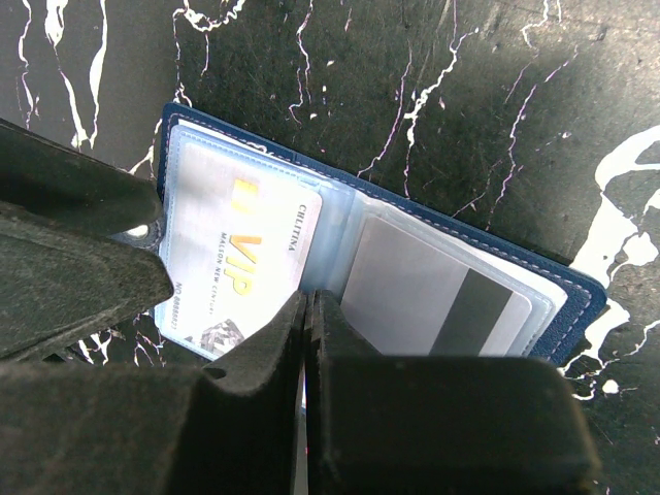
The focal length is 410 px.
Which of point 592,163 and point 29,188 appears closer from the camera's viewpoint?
point 592,163

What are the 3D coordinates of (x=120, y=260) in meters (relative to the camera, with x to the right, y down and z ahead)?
(-0.048, 0.002, 0.092)

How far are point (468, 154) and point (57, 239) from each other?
0.105 metres

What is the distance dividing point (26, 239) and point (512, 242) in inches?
4.76

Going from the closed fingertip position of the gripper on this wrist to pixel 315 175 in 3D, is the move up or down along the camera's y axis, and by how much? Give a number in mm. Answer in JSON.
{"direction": "up", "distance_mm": 42}

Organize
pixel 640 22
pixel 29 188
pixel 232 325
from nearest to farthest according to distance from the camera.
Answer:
pixel 640 22
pixel 29 188
pixel 232 325

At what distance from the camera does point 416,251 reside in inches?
5.02

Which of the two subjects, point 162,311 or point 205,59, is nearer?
point 205,59

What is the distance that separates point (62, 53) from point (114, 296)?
138 mm

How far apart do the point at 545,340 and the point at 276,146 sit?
10.6 centimetres

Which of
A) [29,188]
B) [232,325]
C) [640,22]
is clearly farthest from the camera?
[232,325]

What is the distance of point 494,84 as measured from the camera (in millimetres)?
107

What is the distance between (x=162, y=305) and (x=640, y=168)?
0.173 meters

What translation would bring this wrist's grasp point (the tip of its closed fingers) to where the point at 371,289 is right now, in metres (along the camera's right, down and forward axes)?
(0.022, -0.004, -0.012)

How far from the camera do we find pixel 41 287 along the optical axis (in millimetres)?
86

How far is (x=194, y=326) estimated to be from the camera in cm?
17.1

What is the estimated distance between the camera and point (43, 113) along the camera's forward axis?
0.621ft

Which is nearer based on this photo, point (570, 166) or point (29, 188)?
point (570, 166)

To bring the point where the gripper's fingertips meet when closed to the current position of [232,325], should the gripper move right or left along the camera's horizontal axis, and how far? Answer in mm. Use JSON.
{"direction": "left", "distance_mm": 32}

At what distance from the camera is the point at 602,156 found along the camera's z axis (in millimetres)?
102

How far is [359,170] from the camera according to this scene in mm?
131

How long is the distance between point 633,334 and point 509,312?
3.3 centimetres

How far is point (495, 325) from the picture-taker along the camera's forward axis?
0.124 metres

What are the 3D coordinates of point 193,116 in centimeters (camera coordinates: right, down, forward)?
(-5.1, -5.0, 15.0)

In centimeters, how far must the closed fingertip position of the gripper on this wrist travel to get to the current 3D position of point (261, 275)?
1.9

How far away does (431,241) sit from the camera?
0.125m

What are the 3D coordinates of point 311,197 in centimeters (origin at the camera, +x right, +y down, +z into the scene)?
(-0.6, -1.8, 13.5)
